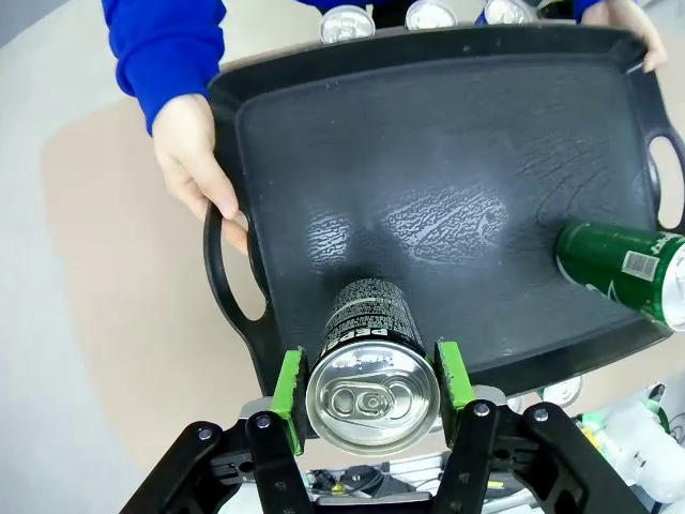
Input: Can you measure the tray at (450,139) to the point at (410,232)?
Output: 7.9 cm.
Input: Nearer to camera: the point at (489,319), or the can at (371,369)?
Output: The can at (371,369).
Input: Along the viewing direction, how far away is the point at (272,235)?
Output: 29.9 cm.
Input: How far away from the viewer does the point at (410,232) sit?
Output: 29.1 cm.
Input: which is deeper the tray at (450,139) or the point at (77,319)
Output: The point at (77,319).
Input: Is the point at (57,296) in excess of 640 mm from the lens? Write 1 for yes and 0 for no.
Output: 1
